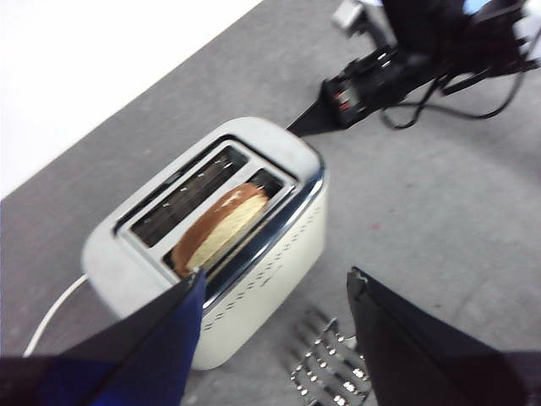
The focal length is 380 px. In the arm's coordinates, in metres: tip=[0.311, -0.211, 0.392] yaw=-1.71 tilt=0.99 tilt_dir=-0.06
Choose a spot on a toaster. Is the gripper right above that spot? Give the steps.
Toaster: pixel (127, 261)
Going straight down, the gripper lands: below the picture
Gap right in the picture ≈ -0.168 m
Gap up in the picture ≈ 0.118 m
Picture right, in the arm's axes = (cos(yaw), sin(yaw)) = (cos(-1.71), sin(-1.71)) = (-0.139, -0.990)
Picture up, in the arm's axes = (-sin(yaw), cos(yaw)) = (0.990, -0.139)
Move = gap right × picture right + gap up × picture up = -0.168 × (-0.139, -0.990) + 0.118 × (0.990, -0.139) = (0.140, 0.150) m
New position = tip + move = (0.311, -0.211) + (0.140, 0.150) = (0.451, -0.061) m
Distance to move = √(0.140² + 0.150²) = 0.205 m
Lined up (within 0.02 m)? 0.205 ≥ 0.02, so no
